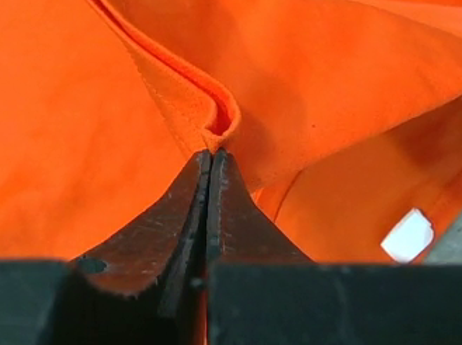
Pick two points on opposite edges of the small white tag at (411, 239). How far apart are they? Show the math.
Actual size: about 1.7 cm
Edge pixels: (396, 225), (422, 250)
Size in the image = sqrt((422 - 396)^2 + (250 - 225)^2) = 36 px
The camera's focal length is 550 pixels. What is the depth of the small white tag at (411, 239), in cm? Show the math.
Distance from the camera = focal length * actual size / size in the image = 550 * 1.7 / 36 = 26.0 cm
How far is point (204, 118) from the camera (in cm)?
17.2
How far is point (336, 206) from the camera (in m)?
0.29
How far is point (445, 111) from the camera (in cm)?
27.4
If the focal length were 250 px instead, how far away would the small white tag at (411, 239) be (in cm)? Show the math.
Distance from the camera = focal length * actual size / size in the image = 250 * 1.7 / 36 = 11.8 cm
